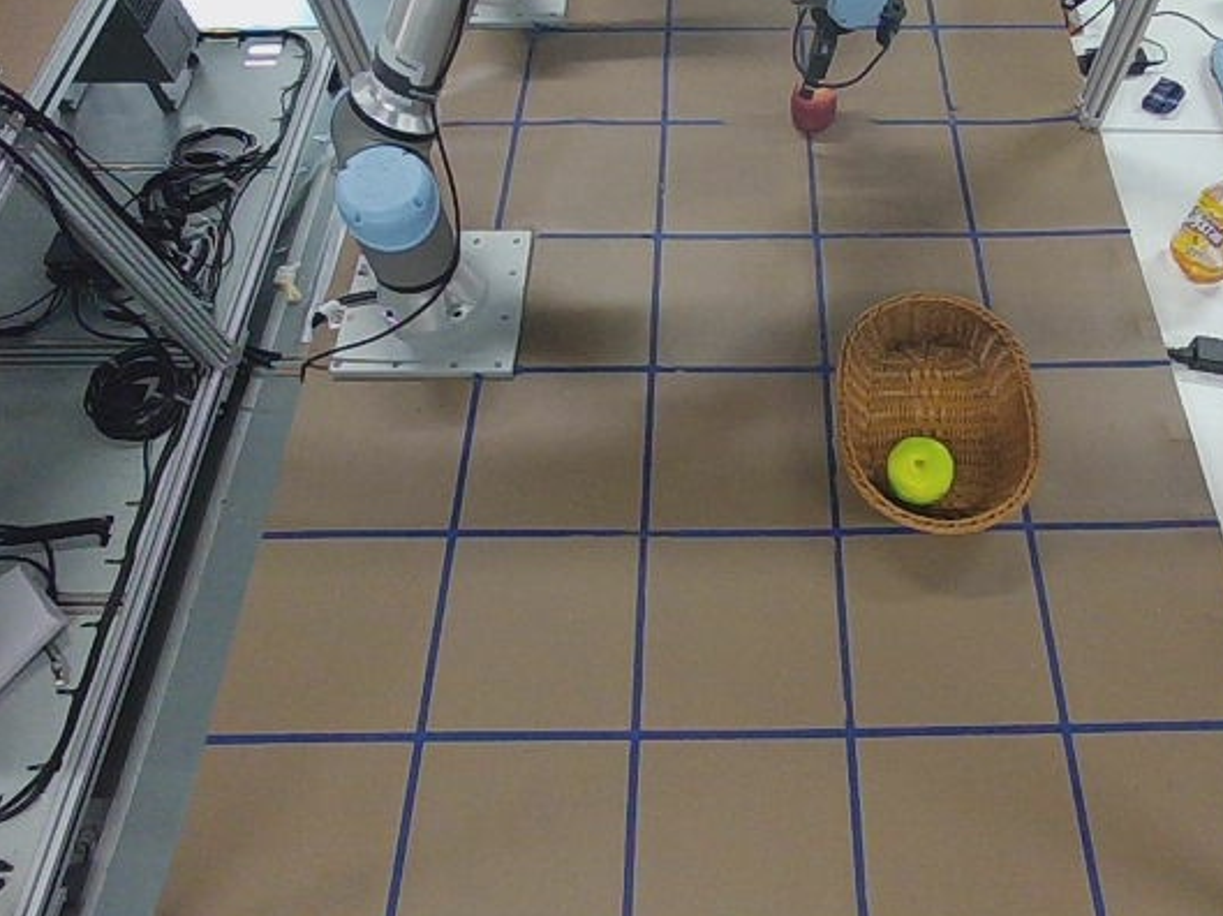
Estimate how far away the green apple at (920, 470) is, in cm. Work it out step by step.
True size ≈ 7.6 cm
Edges: (888, 470), (953, 470)
Size in pixels = 953 − 888 = 65 px
Focal length ≈ 850 px
Distance from the camera = focal length × true size ÷ size in pixels = 850 × 7.6 ÷ 65 = 99.4 cm
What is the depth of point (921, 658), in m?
0.982
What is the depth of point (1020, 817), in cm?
90.2
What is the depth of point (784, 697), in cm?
96.5
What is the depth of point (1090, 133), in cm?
139.2
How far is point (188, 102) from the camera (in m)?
2.408
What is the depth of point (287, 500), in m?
1.085
